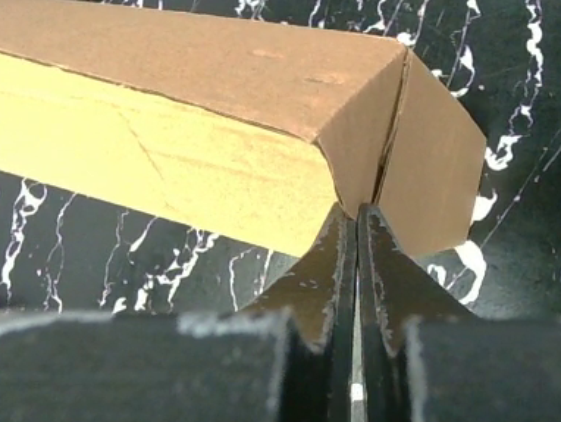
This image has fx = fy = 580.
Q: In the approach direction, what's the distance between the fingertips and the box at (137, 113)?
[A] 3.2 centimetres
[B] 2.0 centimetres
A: A
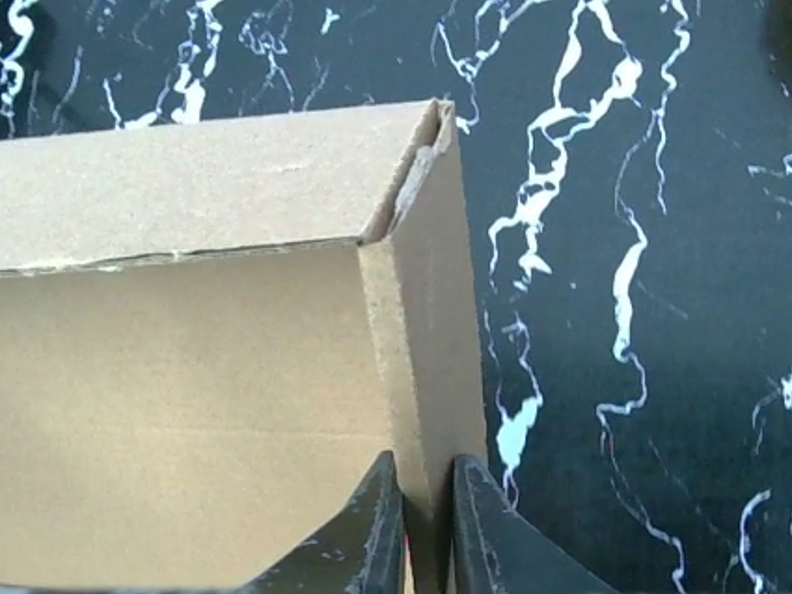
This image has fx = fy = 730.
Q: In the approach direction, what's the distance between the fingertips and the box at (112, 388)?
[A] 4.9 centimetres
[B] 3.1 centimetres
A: A
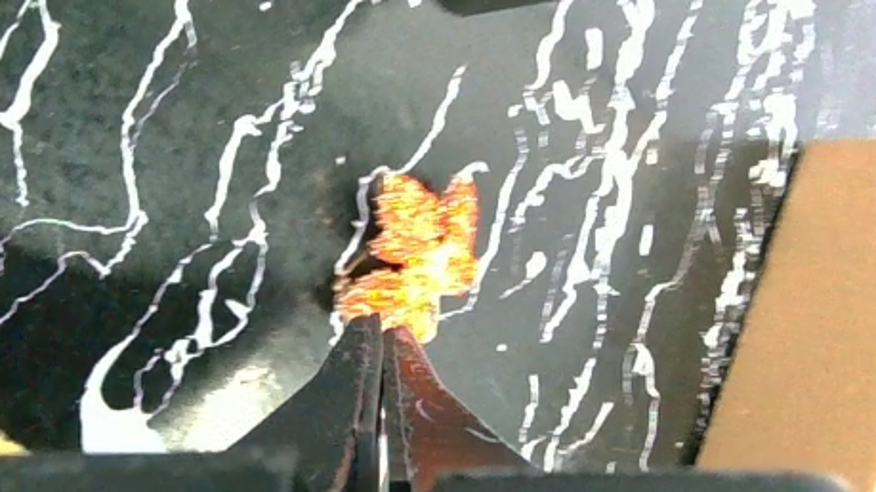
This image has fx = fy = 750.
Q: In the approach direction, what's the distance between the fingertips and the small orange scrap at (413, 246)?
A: 2.9 centimetres
